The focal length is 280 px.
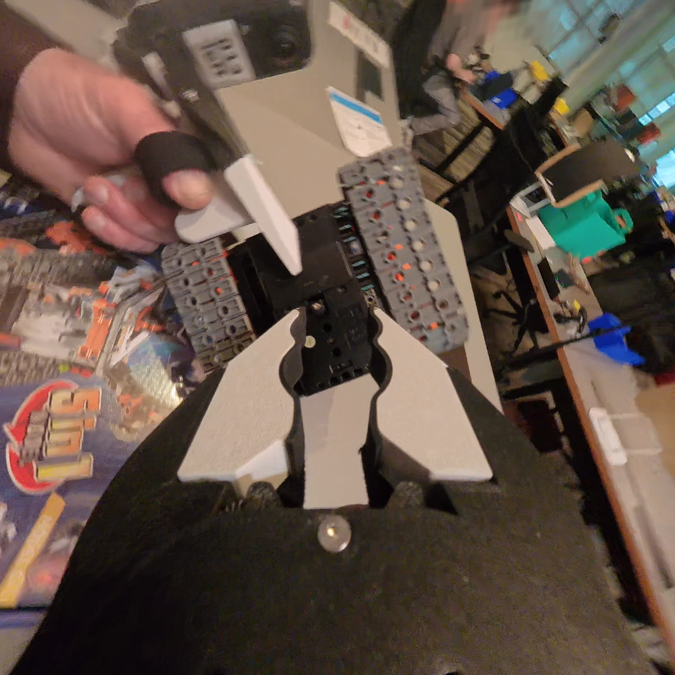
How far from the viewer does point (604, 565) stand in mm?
1133

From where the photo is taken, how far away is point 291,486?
0.245 metres

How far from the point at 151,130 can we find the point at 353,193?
0.363ft

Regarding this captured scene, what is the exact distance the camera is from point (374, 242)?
15.9 cm

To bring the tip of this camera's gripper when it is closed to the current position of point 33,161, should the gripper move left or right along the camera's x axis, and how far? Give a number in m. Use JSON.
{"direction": "left", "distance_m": 0.181}

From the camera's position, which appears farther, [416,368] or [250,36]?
[250,36]

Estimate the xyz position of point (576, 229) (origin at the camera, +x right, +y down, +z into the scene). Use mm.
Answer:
(1504, -682, 1780)

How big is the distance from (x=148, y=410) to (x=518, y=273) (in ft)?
6.466

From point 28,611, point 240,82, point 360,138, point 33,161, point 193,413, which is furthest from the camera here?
point 360,138

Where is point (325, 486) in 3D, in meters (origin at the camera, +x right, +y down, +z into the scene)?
(-0.013, 0.154, 0.292)

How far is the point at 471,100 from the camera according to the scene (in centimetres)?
242.1

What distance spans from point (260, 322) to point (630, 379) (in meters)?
2.289

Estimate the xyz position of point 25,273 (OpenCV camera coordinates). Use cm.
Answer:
(-21.2, -4.3, 19.2)

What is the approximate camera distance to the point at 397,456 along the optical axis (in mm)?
69

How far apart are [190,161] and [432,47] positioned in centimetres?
315.5

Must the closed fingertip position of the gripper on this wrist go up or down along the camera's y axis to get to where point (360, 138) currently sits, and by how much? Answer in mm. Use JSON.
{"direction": "up", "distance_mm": 597}

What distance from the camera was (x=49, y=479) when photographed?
162mm

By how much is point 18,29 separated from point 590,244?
256.0 centimetres

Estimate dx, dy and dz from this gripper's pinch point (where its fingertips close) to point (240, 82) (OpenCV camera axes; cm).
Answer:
(-7.1, -17.2, 5.5)

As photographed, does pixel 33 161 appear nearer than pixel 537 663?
No

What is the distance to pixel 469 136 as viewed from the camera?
2723 millimetres

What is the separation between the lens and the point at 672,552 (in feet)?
3.713

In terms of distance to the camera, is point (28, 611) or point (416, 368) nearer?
point (416, 368)

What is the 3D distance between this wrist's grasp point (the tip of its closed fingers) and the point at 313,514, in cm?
11.2

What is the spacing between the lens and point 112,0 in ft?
1.486

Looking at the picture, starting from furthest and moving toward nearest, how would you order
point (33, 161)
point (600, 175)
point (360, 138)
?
point (600, 175) → point (360, 138) → point (33, 161)

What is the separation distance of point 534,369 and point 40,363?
7.471 ft
